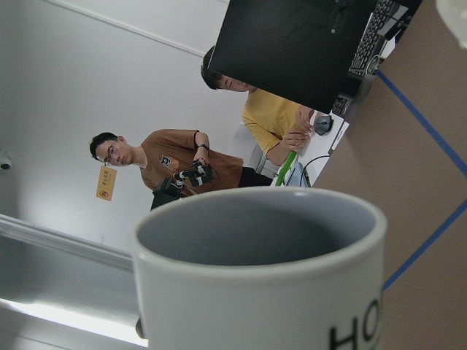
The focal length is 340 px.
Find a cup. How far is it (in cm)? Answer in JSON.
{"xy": [253, 267], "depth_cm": 8.0}
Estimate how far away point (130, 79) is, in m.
2.723
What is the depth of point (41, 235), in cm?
104.7
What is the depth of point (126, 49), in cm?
260.3
